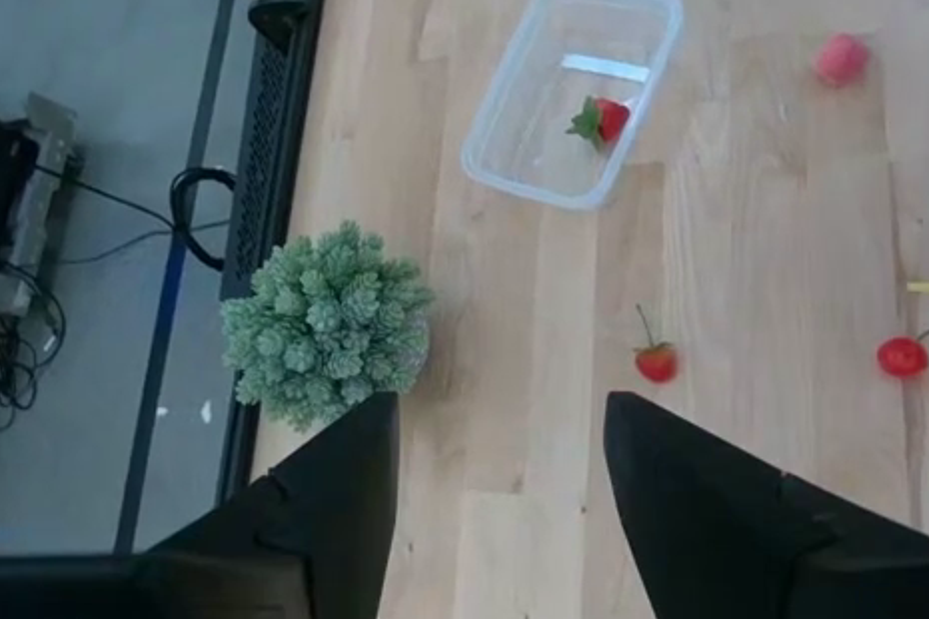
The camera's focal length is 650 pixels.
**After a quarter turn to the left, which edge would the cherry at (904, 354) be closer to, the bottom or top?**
top

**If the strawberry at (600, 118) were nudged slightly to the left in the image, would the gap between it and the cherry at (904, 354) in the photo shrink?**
no

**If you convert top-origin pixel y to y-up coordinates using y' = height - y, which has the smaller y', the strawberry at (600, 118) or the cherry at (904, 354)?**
the cherry

